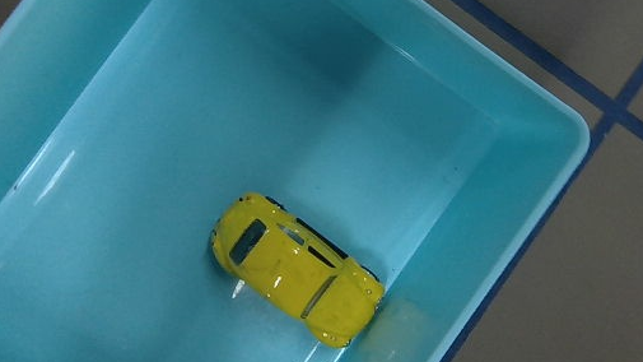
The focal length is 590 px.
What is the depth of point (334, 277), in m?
0.332
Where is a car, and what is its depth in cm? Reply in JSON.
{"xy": [264, 245], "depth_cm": 32.4}
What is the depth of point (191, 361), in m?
0.357
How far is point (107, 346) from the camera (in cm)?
35.4
